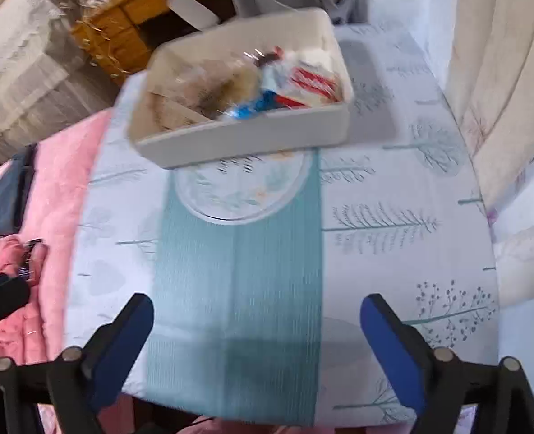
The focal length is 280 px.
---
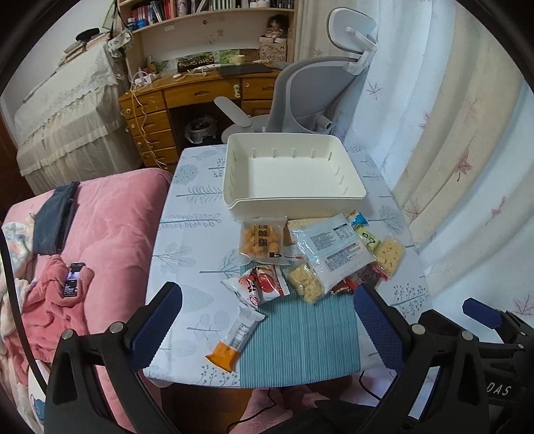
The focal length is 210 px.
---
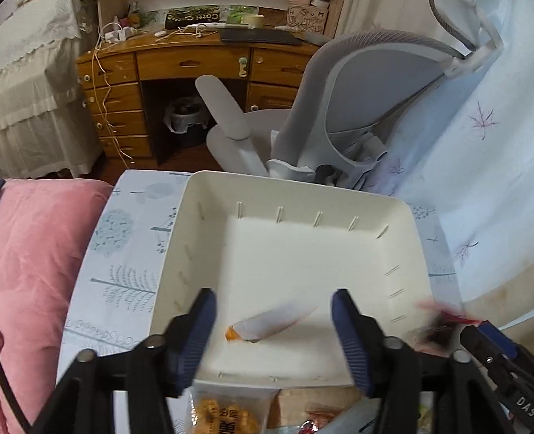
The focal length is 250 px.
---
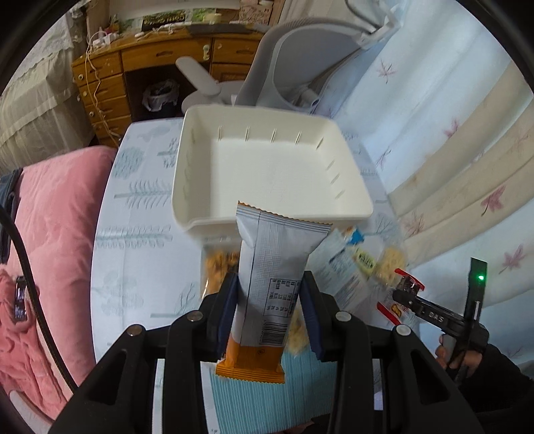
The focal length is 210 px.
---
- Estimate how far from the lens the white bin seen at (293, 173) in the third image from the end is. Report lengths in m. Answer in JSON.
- {"answer_m": 0.558}
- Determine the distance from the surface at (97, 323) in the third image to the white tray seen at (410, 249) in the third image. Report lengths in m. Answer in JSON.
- {"answer_m": 0.443}
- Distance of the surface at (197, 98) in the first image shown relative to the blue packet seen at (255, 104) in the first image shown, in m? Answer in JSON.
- {"answer_m": 0.093}
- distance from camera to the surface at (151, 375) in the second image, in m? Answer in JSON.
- {"answer_m": 0.271}
